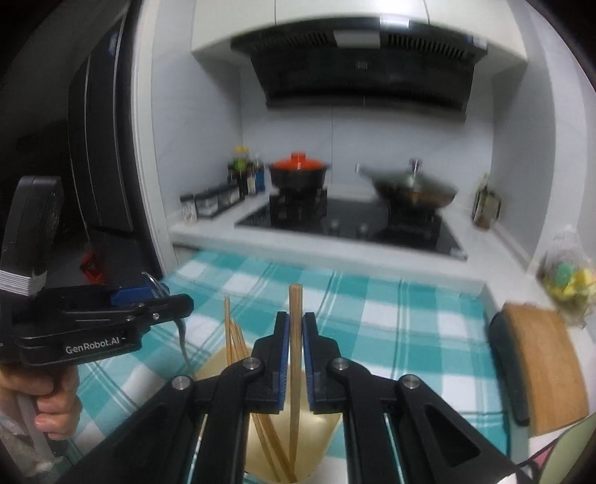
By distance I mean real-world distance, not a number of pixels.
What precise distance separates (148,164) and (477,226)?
4.244 ft

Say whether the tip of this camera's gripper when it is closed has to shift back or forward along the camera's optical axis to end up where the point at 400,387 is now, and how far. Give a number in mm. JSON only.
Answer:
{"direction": "back", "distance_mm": 66}

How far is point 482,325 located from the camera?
385 millimetres

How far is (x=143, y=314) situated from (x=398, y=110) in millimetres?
1083

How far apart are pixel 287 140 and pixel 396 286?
859mm

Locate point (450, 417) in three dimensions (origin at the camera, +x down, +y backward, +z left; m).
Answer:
(0.050, -0.045, -0.049)

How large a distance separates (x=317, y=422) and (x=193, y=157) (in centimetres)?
94.3

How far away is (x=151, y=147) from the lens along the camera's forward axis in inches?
23.26

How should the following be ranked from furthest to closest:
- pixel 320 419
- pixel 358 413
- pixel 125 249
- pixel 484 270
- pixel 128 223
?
pixel 125 249 > pixel 128 223 > pixel 484 270 > pixel 320 419 > pixel 358 413

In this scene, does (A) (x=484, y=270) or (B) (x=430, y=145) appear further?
(B) (x=430, y=145)

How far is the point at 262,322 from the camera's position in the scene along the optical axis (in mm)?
453

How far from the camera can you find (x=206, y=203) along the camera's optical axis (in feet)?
2.648

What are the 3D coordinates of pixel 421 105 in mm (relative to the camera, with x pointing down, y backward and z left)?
(-602, -654, -507)

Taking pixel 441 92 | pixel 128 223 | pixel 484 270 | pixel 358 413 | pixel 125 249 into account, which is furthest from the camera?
pixel 125 249

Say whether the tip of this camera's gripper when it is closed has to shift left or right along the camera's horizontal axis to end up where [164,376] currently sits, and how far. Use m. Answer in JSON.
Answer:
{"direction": "left", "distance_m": 0.234}

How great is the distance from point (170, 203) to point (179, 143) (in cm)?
23.4

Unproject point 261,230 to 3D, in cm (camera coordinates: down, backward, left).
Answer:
(-8.7, -72.0, 10.3)

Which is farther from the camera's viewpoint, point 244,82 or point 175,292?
point 244,82

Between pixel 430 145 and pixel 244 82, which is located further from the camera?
pixel 244 82

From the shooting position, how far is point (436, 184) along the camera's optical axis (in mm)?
604

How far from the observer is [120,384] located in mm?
287

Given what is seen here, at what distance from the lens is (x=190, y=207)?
763 mm

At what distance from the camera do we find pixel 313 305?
0.491m

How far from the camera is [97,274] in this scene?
4.132 ft

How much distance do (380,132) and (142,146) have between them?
93.9 cm

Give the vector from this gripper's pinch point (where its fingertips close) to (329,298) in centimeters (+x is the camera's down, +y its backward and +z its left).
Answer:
(5.6, -38.1, -8.0)

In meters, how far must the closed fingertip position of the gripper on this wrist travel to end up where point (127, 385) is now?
0.403
